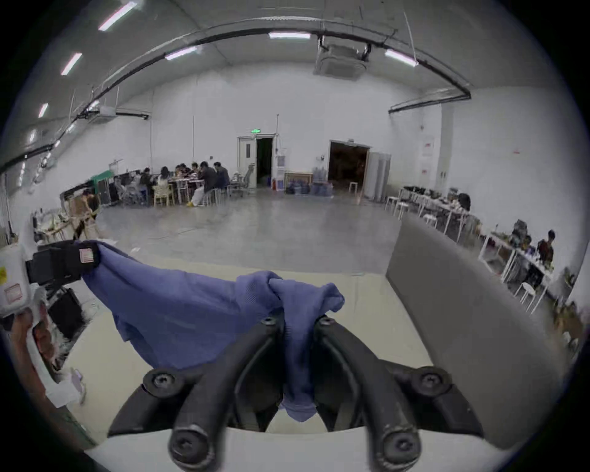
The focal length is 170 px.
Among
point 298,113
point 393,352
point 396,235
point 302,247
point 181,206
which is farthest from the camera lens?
point 298,113

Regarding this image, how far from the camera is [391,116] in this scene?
535.4 cm

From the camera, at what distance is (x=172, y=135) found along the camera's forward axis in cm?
537.0

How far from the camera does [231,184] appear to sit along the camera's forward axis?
5.018m

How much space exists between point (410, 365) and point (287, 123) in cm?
699.0

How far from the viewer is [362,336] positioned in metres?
0.748

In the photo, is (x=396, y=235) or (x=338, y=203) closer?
(x=396, y=235)

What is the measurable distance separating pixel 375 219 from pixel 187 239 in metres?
4.231

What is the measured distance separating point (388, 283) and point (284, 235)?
2107mm

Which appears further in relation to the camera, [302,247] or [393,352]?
[302,247]

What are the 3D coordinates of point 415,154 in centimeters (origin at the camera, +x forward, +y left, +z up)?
(593.6, -531.7, 358.8)

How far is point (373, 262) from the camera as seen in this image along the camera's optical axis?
7.800 ft

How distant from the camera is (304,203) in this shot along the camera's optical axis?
16.444 feet

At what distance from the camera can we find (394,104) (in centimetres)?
510.3

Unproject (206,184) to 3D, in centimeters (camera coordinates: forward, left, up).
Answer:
(401.0, 229.1, 132.8)

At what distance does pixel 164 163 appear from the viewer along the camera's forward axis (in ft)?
19.105

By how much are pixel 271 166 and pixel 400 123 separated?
5.733 metres

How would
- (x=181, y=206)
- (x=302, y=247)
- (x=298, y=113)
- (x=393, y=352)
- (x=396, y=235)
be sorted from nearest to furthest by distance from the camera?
1. (x=393, y=352)
2. (x=302, y=247)
3. (x=396, y=235)
4. (x=181, y=206)
5. (x=298, y=113)

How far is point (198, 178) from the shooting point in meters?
3.993

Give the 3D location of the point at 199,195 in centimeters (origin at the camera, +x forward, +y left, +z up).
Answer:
(408.3, 251.6, 105.6)

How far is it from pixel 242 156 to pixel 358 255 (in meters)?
5.682

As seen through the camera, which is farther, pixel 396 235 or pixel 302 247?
pixel 396 235

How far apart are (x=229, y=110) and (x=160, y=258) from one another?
6520 mm
